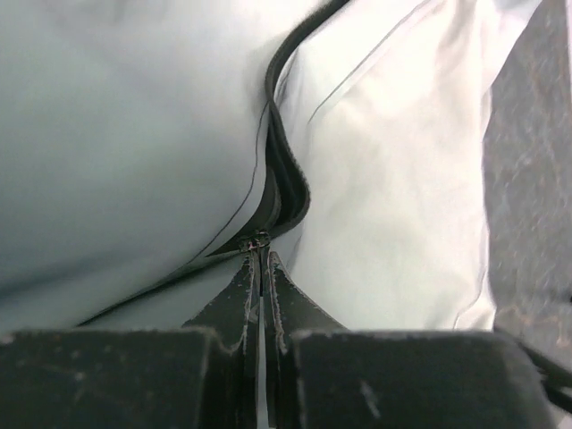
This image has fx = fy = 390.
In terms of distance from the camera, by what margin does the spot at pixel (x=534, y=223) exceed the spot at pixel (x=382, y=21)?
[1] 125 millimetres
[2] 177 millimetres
2
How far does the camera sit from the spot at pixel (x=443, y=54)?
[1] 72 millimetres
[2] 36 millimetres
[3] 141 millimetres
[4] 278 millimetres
4
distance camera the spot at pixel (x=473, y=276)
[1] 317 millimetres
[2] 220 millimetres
1
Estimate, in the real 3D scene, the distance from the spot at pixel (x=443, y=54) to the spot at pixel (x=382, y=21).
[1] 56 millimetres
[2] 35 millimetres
1
